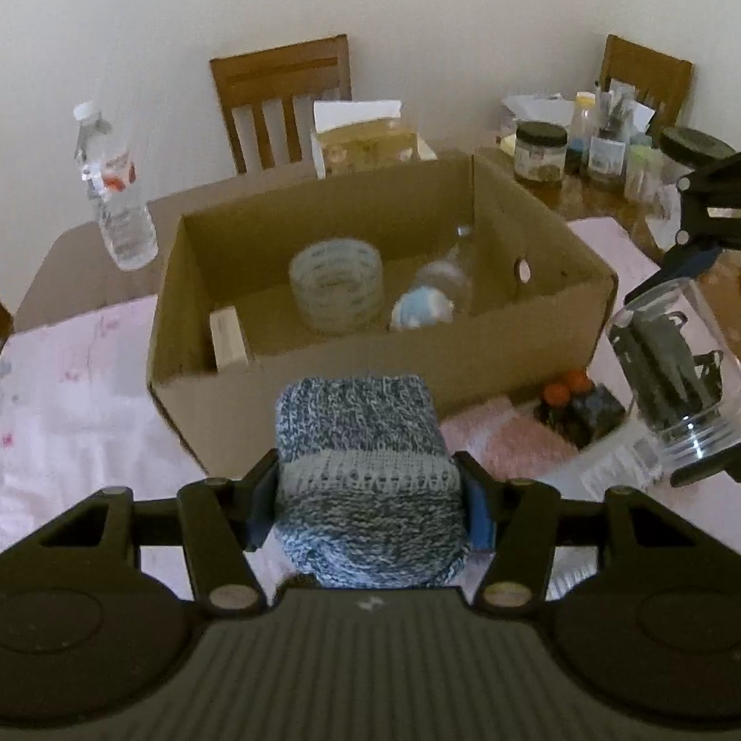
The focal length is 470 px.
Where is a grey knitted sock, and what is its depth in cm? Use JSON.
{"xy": [370, 511], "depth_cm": 11.5}
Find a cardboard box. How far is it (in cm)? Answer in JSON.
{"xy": [523, 334], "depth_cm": 26.8}
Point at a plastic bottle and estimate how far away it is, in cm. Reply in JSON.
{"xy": [106, 164], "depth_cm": 43.6}
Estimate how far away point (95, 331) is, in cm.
43.3
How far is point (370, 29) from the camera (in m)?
1.10
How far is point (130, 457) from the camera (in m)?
0.32
